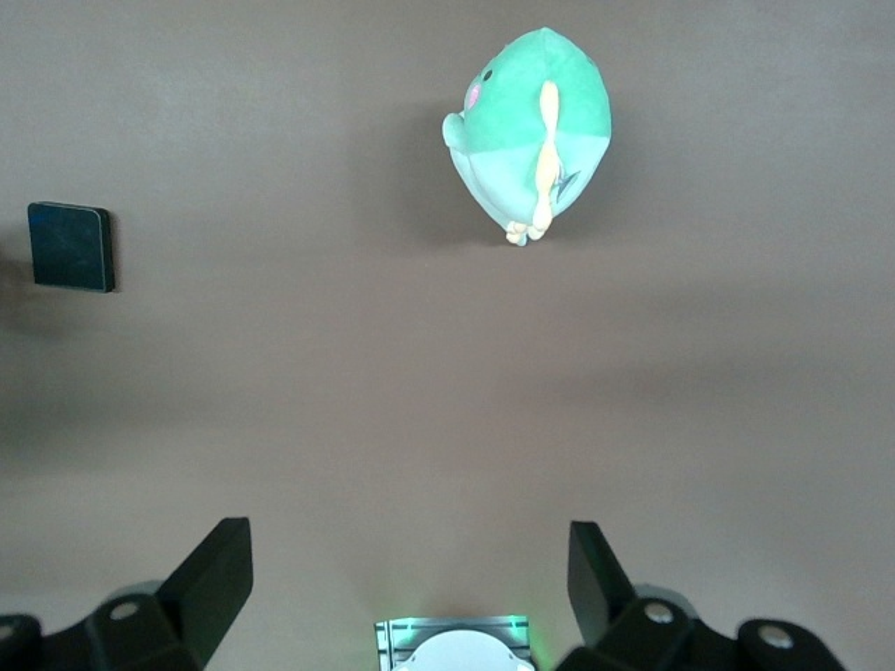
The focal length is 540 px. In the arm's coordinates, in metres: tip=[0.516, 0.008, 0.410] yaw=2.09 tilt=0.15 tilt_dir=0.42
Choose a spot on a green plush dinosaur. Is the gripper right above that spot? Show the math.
Green plush dinosaur: at (526, 140)
Spot straight below the gripper: (442, 291)
Error right in the image ~ 0.059 m
Error up in the image ~ 0.132 m
Image right, in the arm's axes = (cos(yaw), sin(yaw)) = (cos(2.09), sin(2.09)) = (-0.496, 0.868)
Image up, in the arm's axes = (-sin(yaw), cos(yaw)) = (-0.868, -0.496)
Move = error right * image right + error up * image up = 0.059 * (-0.496, 0.868) + 0.132 * (-0.868, -0.496) = (-0.144, -0.014) m
New position = tip + move = (0.516, 0.008) + (-0.144, -0.014) = (0.372, -0.006) m
Distance to move = sqrt((-0.144)**2 + (-0.014)**2) = 0.145 m
Lined up (within 0.02 m)? 0.145 >= 0.02, so no
